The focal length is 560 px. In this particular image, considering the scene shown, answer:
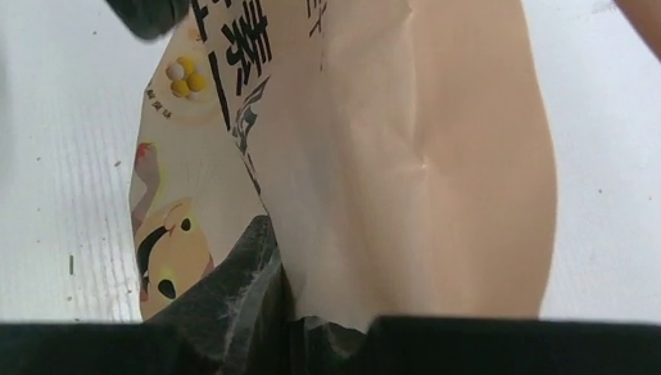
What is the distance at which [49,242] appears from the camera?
0.997ft

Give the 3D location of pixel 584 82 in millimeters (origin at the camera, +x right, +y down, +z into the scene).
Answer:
(161, -67, 359)

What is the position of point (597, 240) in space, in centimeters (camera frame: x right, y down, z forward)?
(15.4, 3.1, 33.2)

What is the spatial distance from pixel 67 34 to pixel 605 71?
13.57 inches

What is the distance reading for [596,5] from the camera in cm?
37.5

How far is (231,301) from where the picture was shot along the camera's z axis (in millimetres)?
88

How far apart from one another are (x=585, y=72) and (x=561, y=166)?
0.068 meters

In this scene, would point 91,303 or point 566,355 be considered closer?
point 566,355

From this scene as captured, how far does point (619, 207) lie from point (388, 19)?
0.991ft

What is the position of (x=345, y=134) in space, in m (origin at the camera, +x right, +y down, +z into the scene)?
(0.002, -0.008, 0.086)

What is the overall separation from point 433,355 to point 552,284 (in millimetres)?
315

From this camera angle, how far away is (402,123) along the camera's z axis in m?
0.083

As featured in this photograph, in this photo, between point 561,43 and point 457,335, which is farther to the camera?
point 561,43

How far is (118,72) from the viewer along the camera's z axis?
0.334m

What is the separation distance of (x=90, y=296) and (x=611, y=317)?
29.0 cm

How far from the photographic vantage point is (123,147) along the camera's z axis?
32.2 centimetres

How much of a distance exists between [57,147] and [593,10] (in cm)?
35.5

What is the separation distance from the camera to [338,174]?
0.089 m

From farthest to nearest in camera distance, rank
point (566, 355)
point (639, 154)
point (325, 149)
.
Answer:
point (639, 154), point (325, 149), point (566, 355)

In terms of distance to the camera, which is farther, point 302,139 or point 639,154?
point 639,154

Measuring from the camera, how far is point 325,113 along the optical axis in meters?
0.092

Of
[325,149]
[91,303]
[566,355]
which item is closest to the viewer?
[566,355]

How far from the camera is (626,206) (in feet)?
1.113
